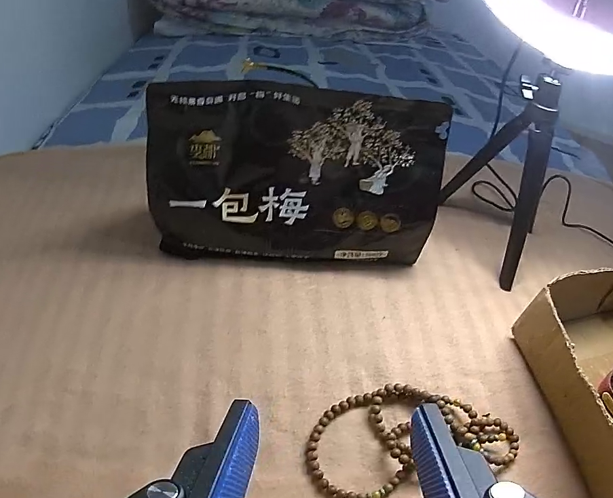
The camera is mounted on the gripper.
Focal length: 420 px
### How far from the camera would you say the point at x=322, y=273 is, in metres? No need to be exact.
0.36

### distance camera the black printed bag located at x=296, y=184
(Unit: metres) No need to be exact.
0.33

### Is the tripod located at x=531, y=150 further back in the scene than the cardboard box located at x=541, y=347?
yes

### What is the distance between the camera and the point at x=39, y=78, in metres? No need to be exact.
0.53

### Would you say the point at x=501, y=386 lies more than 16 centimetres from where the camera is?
yes

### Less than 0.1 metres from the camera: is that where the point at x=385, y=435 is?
no

